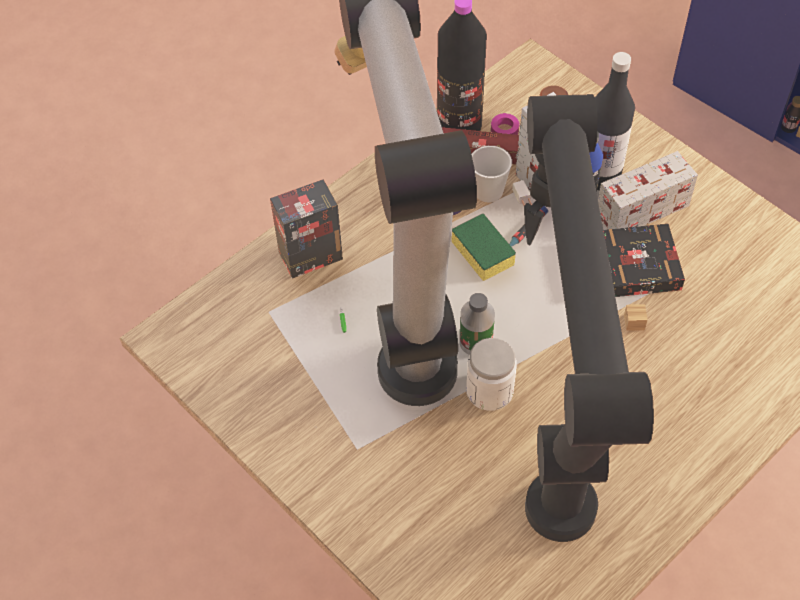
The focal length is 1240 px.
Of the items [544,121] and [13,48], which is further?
[13,48]

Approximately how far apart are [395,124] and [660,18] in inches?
91.29

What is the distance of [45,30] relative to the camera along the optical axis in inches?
146.70

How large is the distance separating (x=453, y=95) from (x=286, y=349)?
0.57 metres

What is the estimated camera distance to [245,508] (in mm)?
2834

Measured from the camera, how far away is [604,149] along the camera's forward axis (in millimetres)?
2201

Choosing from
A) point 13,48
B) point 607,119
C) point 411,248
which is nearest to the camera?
point 411,248

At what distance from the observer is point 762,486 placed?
2.84 m

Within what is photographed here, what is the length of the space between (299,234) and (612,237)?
554 mm

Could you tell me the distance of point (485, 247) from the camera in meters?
2.18

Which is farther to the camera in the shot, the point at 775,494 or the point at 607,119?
the point at 775,494

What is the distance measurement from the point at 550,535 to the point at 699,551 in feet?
3.25

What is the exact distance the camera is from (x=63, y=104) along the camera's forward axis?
3554 millimetres

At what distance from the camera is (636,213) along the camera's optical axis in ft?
7.21

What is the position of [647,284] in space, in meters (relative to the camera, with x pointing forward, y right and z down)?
(2.138, 0.428, -0.027)

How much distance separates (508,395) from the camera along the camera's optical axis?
201.2 cm

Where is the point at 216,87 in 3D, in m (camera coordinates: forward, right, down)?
(3.581, -0.531, -0.615)
